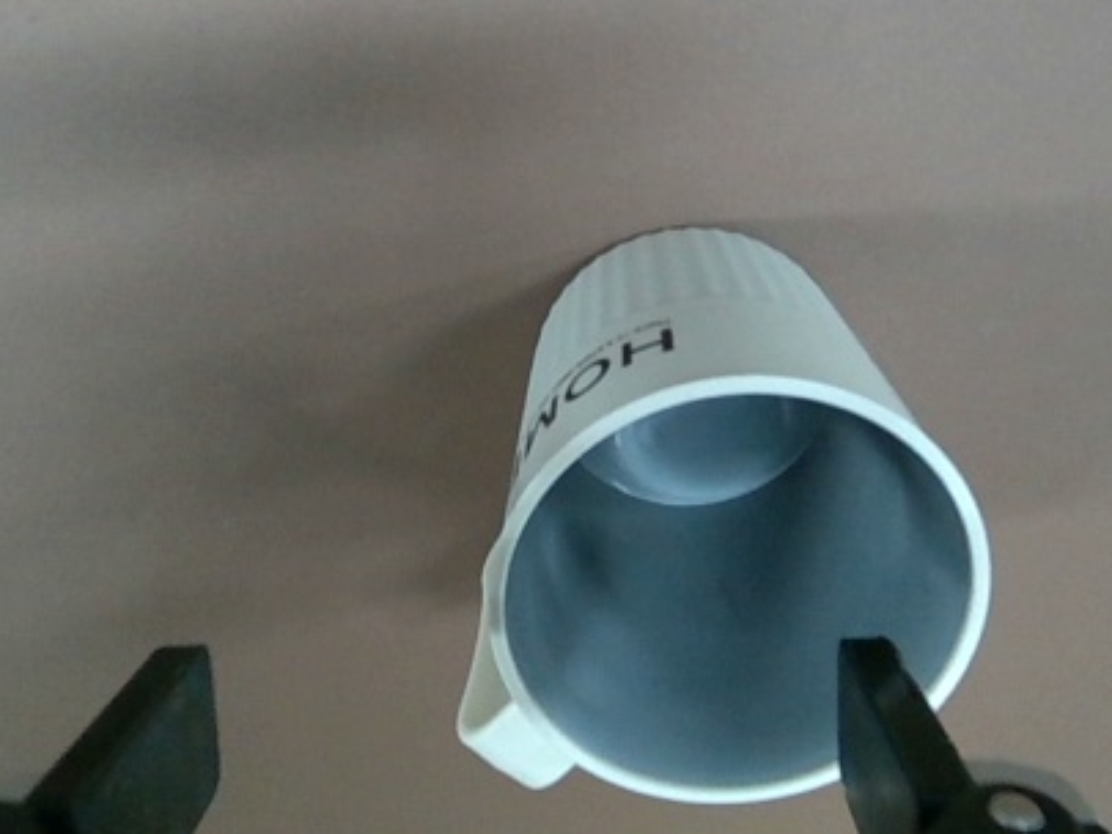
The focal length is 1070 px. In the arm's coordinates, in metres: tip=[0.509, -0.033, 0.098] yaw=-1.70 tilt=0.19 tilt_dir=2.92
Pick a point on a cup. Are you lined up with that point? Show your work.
Cup: at (728, 555)
Spot straight below the gripper: (539, 567)
Error right in the picture ≈ 0.041 m
Error up in the picture ≈ -0.033 m
Picture right, in the arm's axes = (cos(yaw), sin(yaw)) = (cos(-1.70), sin(-1.70)) = (-0.129, -0.992)
Picture up, in the arm's axes = (-sin(yaw), cos(yaw)) = (0.992, -0.129)
Move = error right × picture right + error up × picture up = 0.041 × (-0.129, -0.992) + (-0.033) × (0.992, -0.129) = (-0.038, -0.036) m
New position = tip + move = (0.509, -0.033) + (-0.038, -0.036) = (0.471, -0.069) m
Distance to move = √((-0.038)² + (-0.036)²) = 0.052 m
Lined up (within 0.02 m)? 0.052 ≥ 0.02, so no
